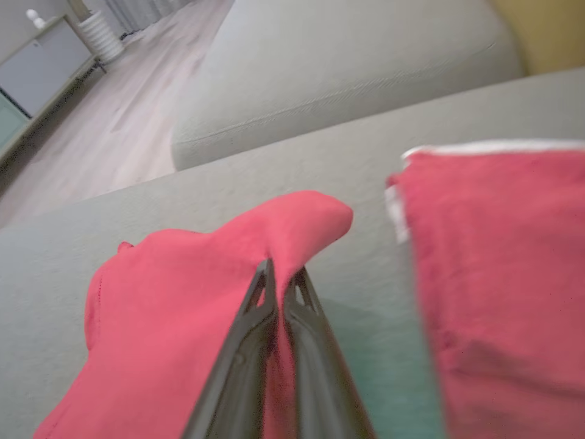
Guess how far point (297, 72) is from the lens. Round it.
18in

Guess how far point (332, 185) is from the lens. Round it.
10in

Guess how far point (553, 394) is from the lens. Round it.
4in

Guess how far point (175, 74) is from the lens. Round it.
72in

Guess how far point (504, 391) is from the lens. Round it.
4in

Guess how far point (550, 239) is from the lens. Round it.
5in

What distance separates point (332, 185) from point (297, 72)? Round it.
11in

How far away does point (271, 78) sit from the point where this was shot? Round it.
19in

